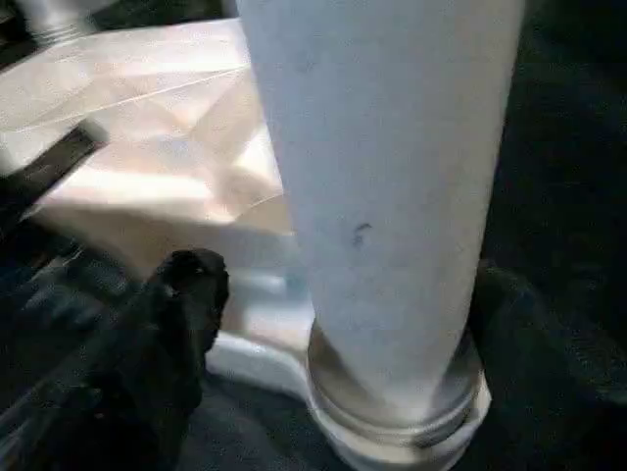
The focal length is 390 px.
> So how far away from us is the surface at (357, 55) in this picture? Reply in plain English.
43mm or so.
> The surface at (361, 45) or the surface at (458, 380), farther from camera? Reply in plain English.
I think the surface at (458, 380).
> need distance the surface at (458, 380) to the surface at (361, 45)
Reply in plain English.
That's roughly 72mm.
